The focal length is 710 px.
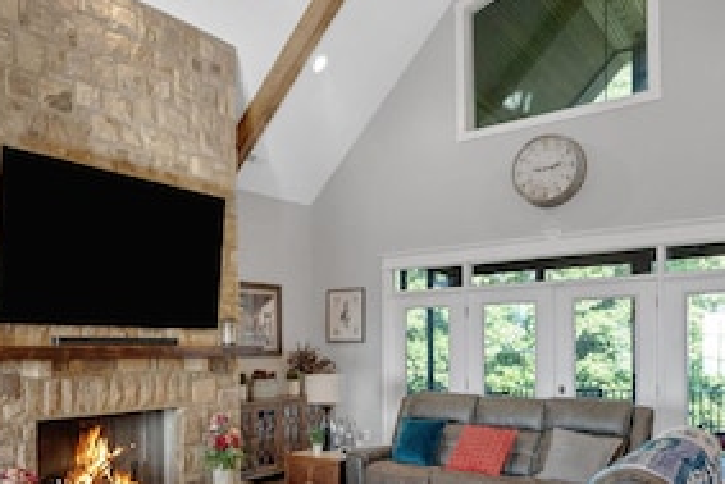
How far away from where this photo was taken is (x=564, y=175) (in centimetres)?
679

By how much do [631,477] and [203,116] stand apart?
481cm

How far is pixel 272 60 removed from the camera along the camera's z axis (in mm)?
6737

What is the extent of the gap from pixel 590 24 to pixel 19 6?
515 cm

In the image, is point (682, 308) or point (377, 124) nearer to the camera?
point (682, 308)

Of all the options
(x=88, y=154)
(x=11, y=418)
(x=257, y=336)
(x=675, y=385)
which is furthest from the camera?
(x=257, y=336)

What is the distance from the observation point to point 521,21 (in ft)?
25.3

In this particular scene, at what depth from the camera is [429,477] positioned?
504 cm

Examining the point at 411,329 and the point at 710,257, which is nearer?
the point at 710,257

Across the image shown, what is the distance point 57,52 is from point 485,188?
416 cm

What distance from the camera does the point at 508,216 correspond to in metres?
7.14

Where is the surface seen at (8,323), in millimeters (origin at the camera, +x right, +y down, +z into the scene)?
(-2299, 530, 4345)

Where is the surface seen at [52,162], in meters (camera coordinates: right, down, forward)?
(-2.10, -0.52, 4.68)

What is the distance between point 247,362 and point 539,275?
3.08 metres

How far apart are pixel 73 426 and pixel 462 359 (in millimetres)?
3917

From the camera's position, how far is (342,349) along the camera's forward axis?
806 centimetres

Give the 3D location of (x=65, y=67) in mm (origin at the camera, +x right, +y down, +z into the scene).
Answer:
(-2086, -1193, 4951)

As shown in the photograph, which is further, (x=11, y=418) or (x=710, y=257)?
(x=710, y=257)

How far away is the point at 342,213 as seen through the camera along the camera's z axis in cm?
827

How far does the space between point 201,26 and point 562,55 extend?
3.53 metres

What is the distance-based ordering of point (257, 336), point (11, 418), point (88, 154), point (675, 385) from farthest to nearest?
point (257, 336) → point (675, 385) → point (88, 154) → point (11, 418)

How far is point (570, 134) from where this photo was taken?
6971mm

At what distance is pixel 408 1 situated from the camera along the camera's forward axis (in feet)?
24.2
